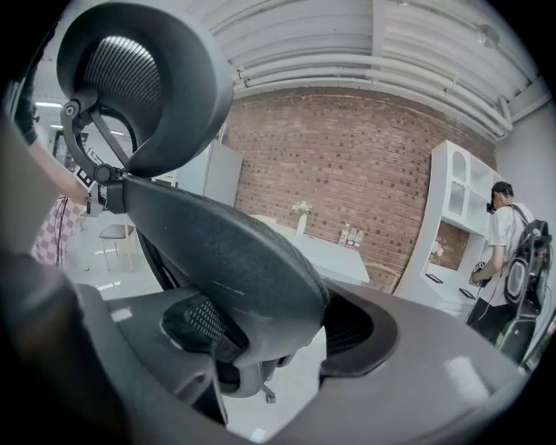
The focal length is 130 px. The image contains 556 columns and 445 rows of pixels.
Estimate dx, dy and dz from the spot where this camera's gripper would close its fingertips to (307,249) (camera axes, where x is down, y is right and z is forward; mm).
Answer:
(186, 232, 870)

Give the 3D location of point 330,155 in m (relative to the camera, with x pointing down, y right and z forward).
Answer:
(-0.662, 0.549, 1.232)

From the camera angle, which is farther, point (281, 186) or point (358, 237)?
point (281, 186)

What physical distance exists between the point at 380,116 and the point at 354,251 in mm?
1442

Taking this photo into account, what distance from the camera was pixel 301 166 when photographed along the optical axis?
1371 millimetres

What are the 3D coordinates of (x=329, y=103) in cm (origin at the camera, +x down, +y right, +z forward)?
(-131.6, 59.5, 115.6)

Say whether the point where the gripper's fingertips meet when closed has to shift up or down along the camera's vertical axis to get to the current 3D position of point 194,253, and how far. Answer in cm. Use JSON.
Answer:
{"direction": "up", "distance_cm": 3.5}

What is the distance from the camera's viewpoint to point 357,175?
1.146 metres

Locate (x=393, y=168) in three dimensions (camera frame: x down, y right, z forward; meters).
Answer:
(-0.495, 1.137, 0.985)

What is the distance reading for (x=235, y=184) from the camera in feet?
5.393

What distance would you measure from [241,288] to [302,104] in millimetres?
1898

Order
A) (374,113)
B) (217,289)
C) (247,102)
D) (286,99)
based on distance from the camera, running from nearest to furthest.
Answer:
(217,289) → (374,113) → (286,99) → (247,102)

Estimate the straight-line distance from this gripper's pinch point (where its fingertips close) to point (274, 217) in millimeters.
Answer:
1443

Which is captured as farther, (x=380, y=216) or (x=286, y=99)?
(x=286, y=99)

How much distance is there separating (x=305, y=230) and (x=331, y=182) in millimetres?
575

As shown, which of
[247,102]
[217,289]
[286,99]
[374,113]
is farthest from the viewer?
[247,102]

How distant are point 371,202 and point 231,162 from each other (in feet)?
5.202

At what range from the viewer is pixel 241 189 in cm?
172.1

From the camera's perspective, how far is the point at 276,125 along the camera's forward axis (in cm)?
144.0

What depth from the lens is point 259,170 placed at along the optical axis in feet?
5.206

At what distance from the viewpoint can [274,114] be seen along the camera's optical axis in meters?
1.437

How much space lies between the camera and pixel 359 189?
3.781ft

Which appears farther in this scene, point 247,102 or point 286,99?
point 247,102

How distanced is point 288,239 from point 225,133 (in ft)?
6.263

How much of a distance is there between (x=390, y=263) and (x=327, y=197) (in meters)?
0.959

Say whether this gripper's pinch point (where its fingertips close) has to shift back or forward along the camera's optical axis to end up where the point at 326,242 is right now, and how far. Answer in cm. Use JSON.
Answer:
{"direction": "forward", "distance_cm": 112.6}

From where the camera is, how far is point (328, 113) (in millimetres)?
1178
